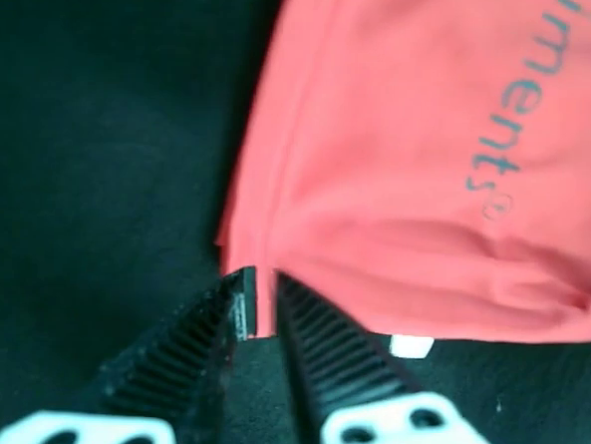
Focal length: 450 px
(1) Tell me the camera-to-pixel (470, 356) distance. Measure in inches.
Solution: 6.8 inches
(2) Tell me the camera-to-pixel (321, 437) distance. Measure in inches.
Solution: 2.9 inches
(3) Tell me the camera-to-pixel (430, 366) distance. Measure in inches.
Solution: 6.8 inches
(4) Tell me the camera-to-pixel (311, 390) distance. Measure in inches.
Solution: 3.2 inches
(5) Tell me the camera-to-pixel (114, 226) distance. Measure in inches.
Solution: 6.3 inches
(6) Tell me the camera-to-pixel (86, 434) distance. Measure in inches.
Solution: 2.7 inches
